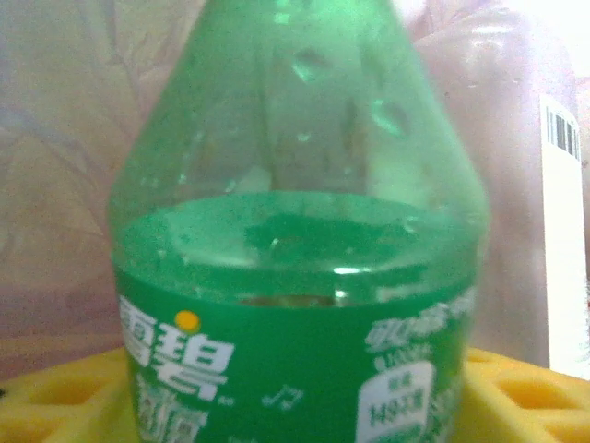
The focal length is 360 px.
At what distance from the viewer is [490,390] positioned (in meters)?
0.065

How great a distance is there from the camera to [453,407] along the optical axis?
0.224ft

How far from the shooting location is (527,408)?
0.226 ft

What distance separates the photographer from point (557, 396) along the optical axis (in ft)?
0.216

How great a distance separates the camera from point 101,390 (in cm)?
6.5

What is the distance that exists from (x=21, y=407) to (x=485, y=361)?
88 mm

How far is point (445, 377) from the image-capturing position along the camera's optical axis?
64 mm

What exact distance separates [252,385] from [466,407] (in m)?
0.052

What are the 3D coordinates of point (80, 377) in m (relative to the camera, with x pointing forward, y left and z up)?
(0.071, 0.042, -0.031)

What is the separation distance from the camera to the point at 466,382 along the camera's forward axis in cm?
6.9

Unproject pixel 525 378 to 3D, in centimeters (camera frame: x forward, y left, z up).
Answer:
(7.0, -4.5, -3.1)

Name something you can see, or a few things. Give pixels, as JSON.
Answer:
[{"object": "green bottle", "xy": [295, 277]}]

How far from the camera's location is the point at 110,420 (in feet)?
0.202
